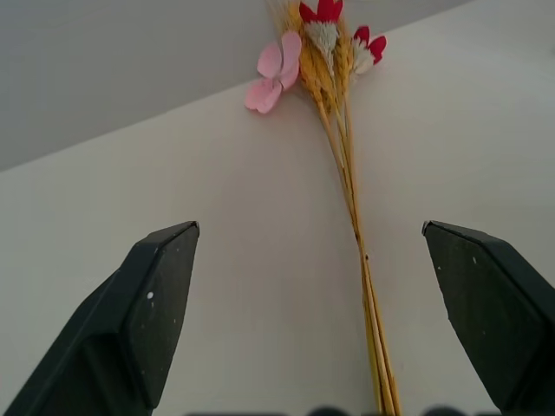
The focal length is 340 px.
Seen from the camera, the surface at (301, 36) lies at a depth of 21 cm.
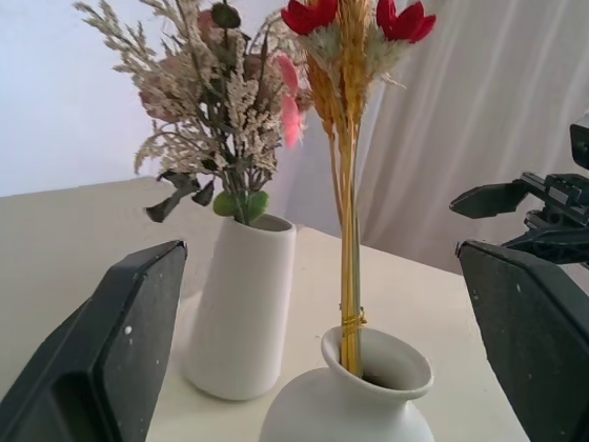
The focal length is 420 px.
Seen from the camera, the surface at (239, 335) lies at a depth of 31 cm.
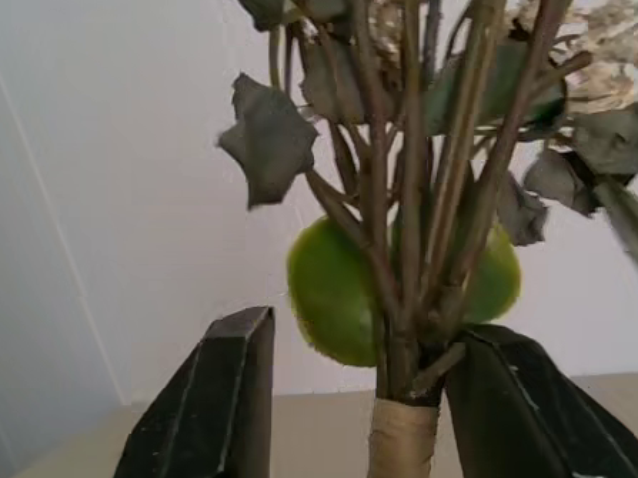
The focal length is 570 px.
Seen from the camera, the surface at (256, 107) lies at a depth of 11 cm.
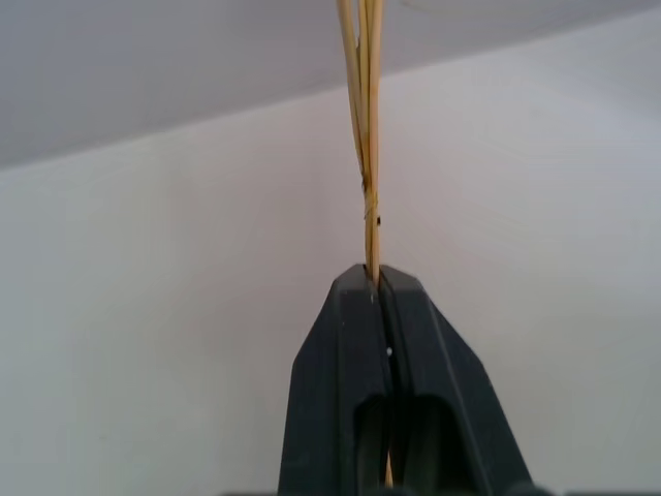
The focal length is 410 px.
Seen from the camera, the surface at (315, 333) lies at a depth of 7 cm.
